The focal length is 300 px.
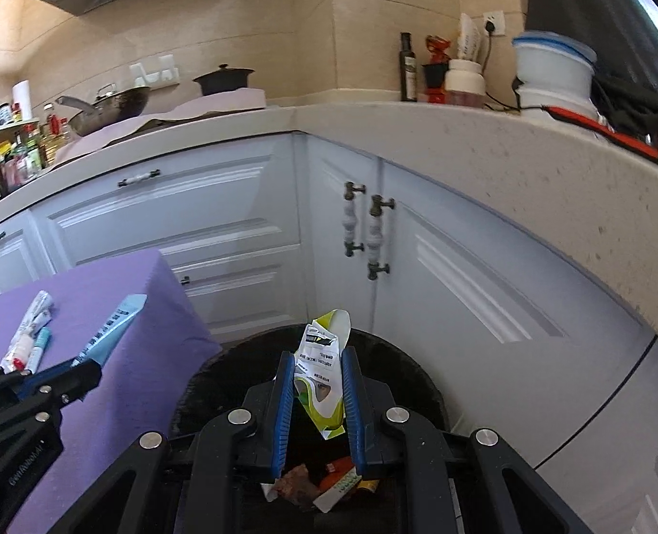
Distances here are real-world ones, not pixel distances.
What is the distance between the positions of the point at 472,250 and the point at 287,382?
7.77 inches

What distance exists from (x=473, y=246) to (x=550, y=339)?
0.101 m

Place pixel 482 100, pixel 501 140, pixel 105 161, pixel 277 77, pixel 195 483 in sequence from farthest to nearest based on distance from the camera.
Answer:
pixel 277 77, pixel 482 100, pixel 105 161, pixel 501 140, pixel 195 483

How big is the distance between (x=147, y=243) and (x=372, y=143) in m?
0.653

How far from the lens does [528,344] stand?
17.5 cm

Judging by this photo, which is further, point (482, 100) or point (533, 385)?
point (482, 100)

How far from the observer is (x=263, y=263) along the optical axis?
82.2cm

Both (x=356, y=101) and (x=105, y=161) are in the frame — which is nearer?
(x=105, y=161)

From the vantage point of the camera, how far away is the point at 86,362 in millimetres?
123

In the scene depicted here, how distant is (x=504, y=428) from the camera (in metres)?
0.196

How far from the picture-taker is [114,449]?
14.1cm

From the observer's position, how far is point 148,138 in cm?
53.8

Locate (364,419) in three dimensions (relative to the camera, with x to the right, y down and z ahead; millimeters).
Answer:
(10, 42, 74)

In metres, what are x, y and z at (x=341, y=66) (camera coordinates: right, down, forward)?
(0.038, -0.540, 0.658)

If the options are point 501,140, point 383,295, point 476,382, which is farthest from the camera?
point 383,295

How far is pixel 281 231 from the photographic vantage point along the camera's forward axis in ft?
2.591

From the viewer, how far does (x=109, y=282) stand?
1.061ft

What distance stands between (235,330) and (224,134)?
60.6cm

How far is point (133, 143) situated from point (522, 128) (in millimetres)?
722

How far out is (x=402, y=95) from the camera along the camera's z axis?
708 millimetres

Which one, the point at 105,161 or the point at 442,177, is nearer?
the point at 442,177

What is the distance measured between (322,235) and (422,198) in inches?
16.68

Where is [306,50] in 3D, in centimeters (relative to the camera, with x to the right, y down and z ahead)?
(-7.2, -78.6, 85.0)
